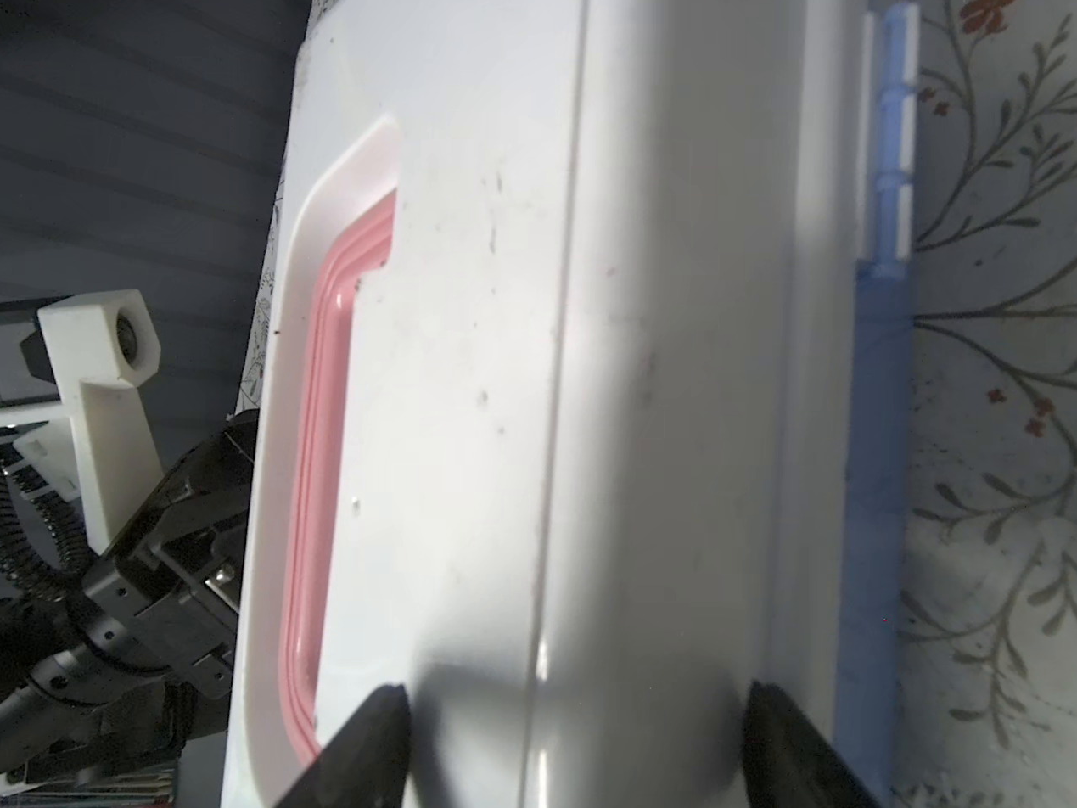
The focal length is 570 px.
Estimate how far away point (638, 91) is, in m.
0.074
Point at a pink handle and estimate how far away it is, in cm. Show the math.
Position in the image: (357, 253)
Opposite edges: (287, 731), (359, 218)
Size in pixels = sqrt((359 - 287)^2 + (731 - 218)^2) = 518 px
Actual size ≈ 12.5 cm
Distance from the camera = focal length * actual size / size in pixels = 570 * 12.5 / 518 = 13.8 cm
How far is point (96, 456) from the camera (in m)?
0.206
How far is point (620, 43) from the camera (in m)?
0.075
